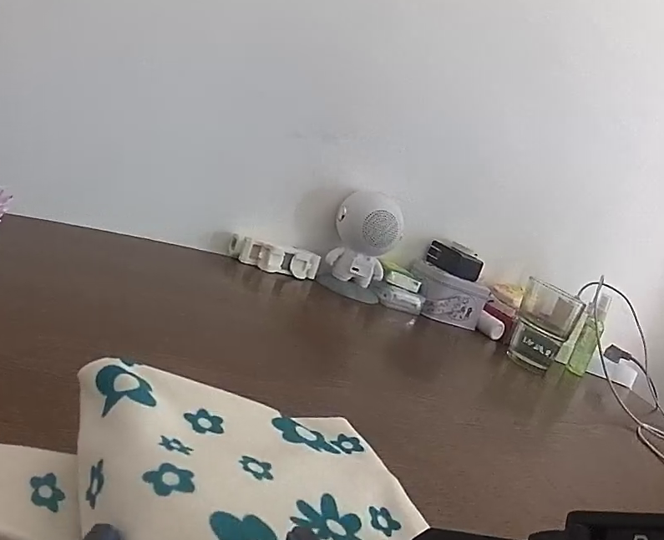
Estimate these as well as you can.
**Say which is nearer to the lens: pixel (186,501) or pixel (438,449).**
Pixel (186,501)

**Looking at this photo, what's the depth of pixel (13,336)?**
33.3 cm

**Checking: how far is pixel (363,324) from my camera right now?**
65.8 cm

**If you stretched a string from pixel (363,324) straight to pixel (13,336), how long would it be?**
39.4 cm

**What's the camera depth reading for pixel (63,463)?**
20.7 cm

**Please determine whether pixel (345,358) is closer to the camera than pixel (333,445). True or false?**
False

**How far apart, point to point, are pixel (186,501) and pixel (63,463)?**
8.0 cm

